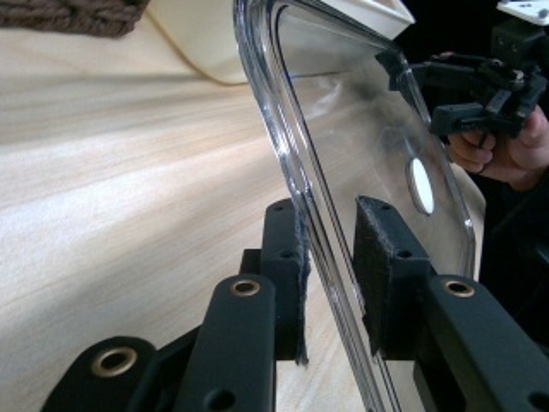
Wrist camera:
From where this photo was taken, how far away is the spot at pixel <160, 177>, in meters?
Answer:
Close to 0.151 meters.
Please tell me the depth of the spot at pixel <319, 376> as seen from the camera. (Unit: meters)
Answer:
Depth: 0.147 meters.
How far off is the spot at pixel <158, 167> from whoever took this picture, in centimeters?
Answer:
About 15.3 centimeters from the camera.
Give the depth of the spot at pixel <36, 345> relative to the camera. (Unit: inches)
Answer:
Looks like 3.8 inches.
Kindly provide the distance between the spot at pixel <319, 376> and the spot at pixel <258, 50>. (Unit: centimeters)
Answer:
12.2 centimeters
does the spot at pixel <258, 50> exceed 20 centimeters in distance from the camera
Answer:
Nope
